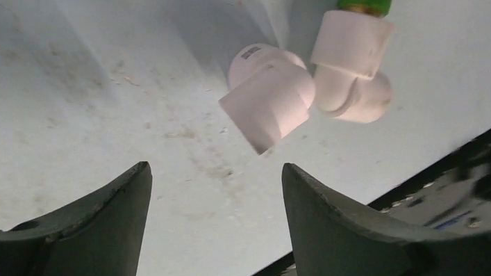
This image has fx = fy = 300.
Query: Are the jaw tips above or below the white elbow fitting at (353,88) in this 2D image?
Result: below
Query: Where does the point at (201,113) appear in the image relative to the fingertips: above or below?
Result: above
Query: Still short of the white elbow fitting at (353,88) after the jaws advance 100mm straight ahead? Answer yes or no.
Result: no
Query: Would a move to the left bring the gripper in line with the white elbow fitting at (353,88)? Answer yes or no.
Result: no
